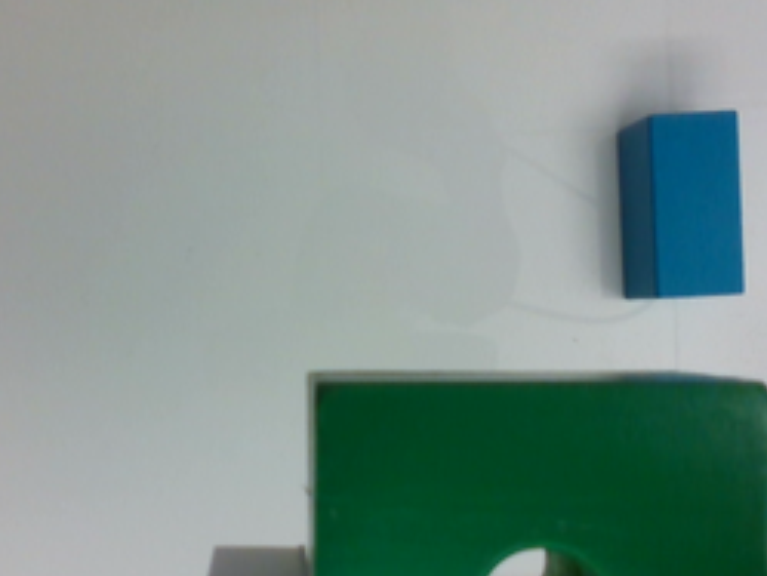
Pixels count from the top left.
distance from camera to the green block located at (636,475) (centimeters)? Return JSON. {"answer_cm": 11.7}
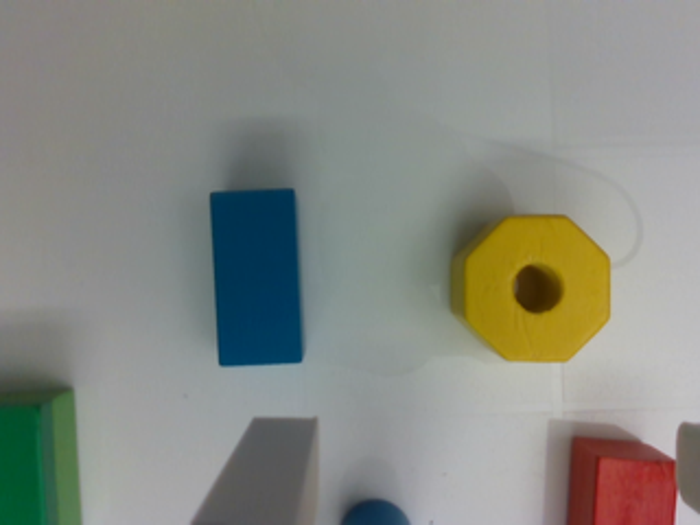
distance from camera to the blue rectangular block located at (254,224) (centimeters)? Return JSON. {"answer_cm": 22.7}
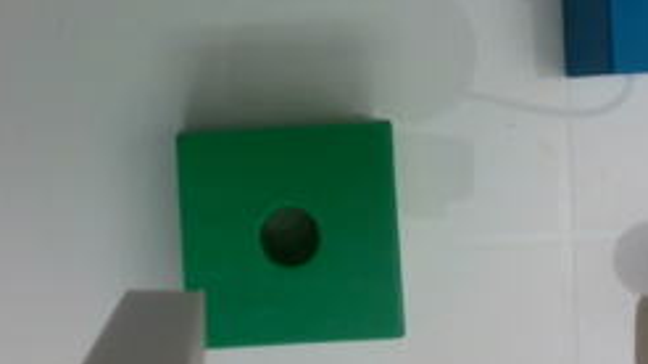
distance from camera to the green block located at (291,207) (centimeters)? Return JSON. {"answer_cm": 23.6}
